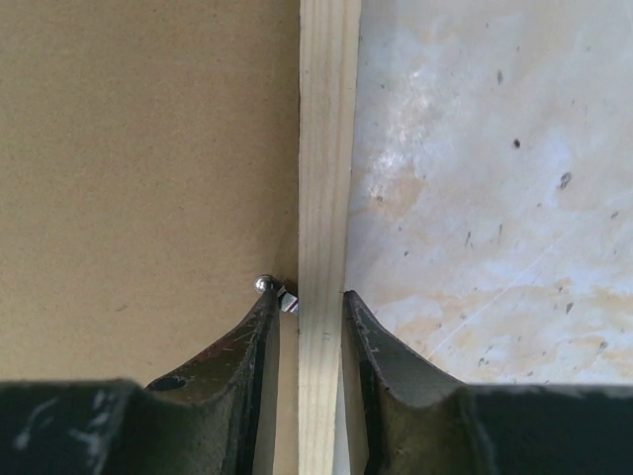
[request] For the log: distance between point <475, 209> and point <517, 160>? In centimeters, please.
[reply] The Euclidean distance from point <475, 209> to point <517, 160> measures 2.1 cm.
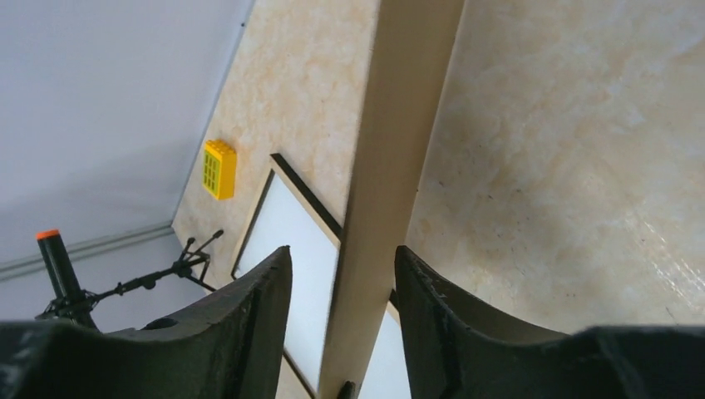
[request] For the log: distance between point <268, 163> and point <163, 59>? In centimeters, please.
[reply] The Euclidean distance from point <268, 163> to point <163, 59> measures 24.0 cm.
